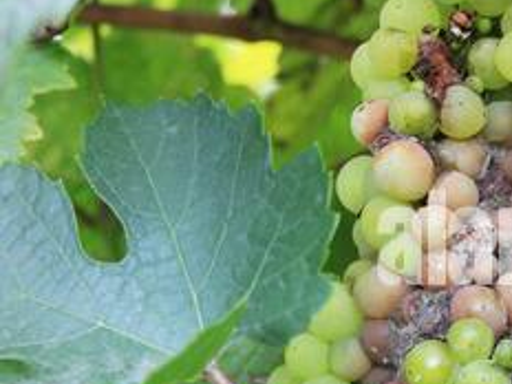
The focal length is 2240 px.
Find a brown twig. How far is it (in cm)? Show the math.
Position in the image: (219, 27)
Opposite edges: (80, 12), (356, 45)
Span in pixels = sqrt((356 - 80)^2 + (45 - 12)^2) = 278 px
Physical span: about 8.1 cm
Depth = focal length * physical span / span in pixels = 2240 * 8.1 / 278 = 65.3 cm
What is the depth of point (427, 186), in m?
0.484
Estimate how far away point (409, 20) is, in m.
0.495
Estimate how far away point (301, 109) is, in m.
0.685
